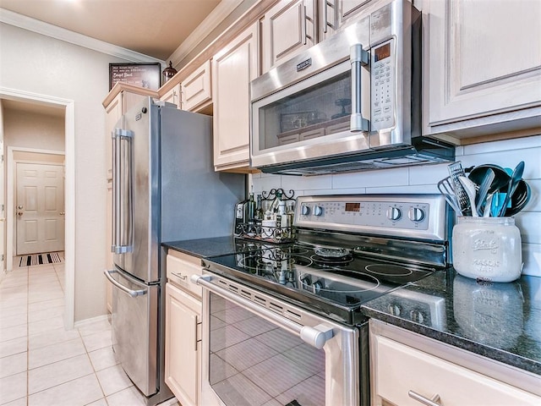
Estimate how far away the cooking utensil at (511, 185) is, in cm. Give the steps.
Edges: (522, 161), (503, 216)
Actual size ≈ 18.1 cm
Size in the image = √((522 − 503)² + (216 − 161)²) = 58 px
Focal length ≈ 290 px
Depth = focal length × actual size / size in the image = 290 × 18.1 / 58 = 90.5 cm
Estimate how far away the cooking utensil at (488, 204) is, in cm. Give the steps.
Edges: (490, 193), (486, 217)
Actual size ≈ 7.6 cm
Size in the image = √((490 − 486)² + (217 − 193)²) = 24 px
Depth = focal length × actual size / size in the image = 290 × 7.6 / 24 = 91.8 cm
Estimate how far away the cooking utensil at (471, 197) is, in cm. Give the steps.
Edges: (464, 176), (478, 216)
Actual size ≈ 13.8 cm
Size in the image = √((478 − 464)² + (216 − 176)²) = 42 px
Depth = focal length × actual size / size in the image = 290 × 13.8 / 42 = 95.3 cm
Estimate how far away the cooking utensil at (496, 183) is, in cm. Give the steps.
Edges: (467, 176), (510, 176)
Actual size ≈ 14.1 cm
Size in the image = 510 − 467 = 43 px
Depth = focal length × actual size / size in the image = 290 × 14.1 / 43 = 95.1 cm
